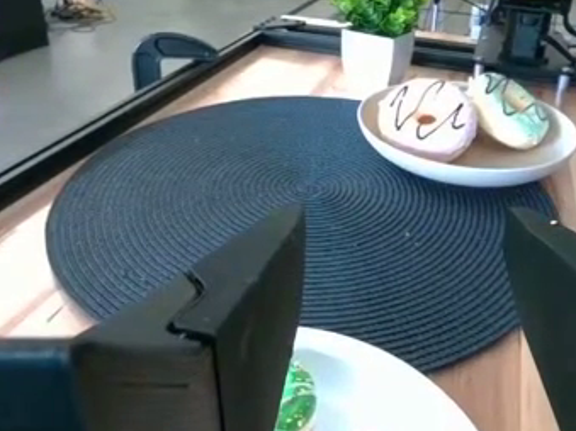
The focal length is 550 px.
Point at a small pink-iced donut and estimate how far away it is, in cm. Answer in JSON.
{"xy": [425, 109], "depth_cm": 48.9}
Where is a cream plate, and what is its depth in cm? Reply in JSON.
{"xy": [468, 173], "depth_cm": 42.1}
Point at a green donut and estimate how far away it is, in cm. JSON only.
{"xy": [298, 396], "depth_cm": 24.3}
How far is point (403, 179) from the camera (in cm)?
46.6
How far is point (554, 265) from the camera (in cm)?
8.6
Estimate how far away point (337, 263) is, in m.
0.361
